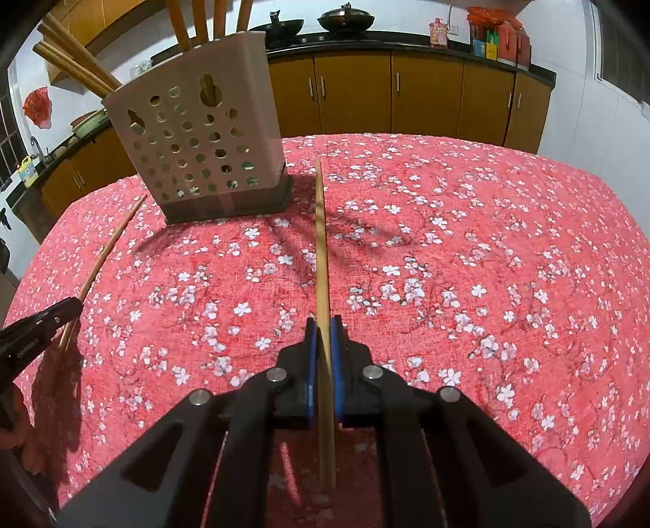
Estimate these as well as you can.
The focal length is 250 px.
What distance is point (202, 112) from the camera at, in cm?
13.0

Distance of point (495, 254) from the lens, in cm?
15.2

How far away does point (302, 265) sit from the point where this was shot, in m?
0.161

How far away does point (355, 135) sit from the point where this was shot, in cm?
29.2

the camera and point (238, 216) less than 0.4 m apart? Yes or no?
Yes

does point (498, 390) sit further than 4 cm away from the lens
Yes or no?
Yes

